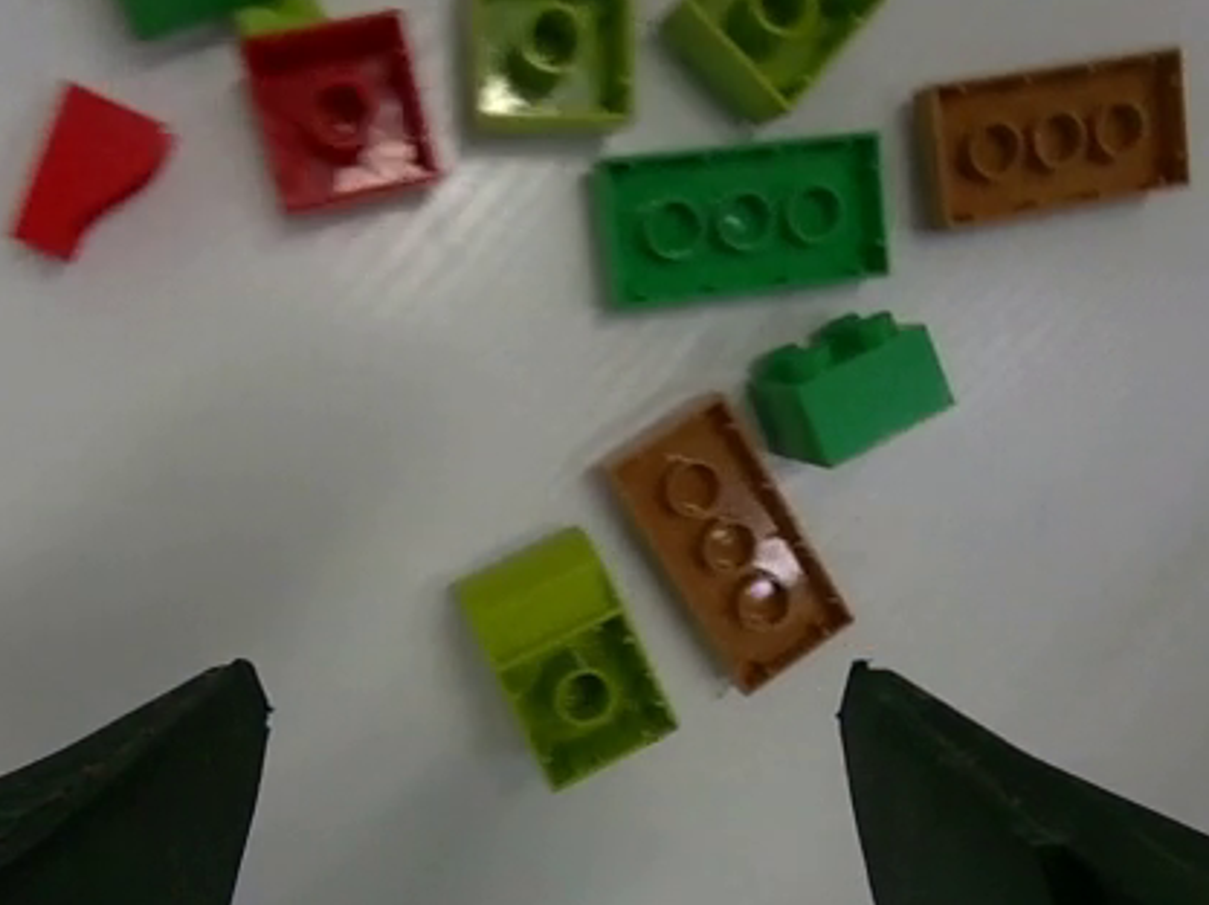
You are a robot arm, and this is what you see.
With a barrier placed midway between the green brick near (772, 13) and the red lego near (334, 88), which side of it in the image, right or left, would the arm reach to grab the red lego near (334, 88)?
left

Is the red lego near (334, 88) lost if only the left half of the frame is kept?
no

